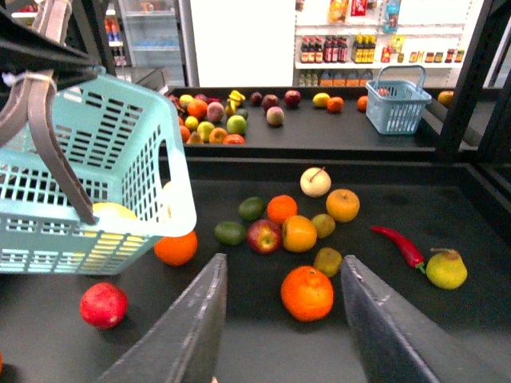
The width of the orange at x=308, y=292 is 10.1 cm.
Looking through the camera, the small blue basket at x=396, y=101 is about 133.9 cm away.
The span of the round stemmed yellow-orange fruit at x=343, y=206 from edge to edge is 8.7 cm.
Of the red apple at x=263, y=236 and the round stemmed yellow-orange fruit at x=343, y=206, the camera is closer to the red apple.
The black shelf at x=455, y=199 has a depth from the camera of 93.8 cm.
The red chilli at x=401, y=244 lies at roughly 74.8 cm from the camera.
